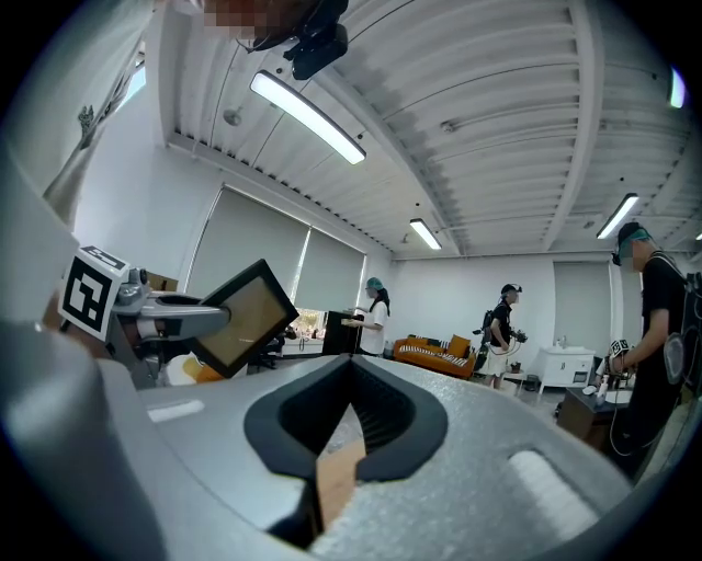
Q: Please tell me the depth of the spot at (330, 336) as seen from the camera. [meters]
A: That's 2.110 m.
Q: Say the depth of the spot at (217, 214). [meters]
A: It's roughly 1.974 m from the lens.
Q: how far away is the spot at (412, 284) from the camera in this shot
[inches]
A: The spot at (412, 284) sits about 163.2 in away.
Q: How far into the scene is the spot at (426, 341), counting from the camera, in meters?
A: Estimated at 3.434 m.
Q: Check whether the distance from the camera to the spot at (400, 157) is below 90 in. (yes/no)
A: Yes.
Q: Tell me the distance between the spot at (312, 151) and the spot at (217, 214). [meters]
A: About 1.634 m apart.
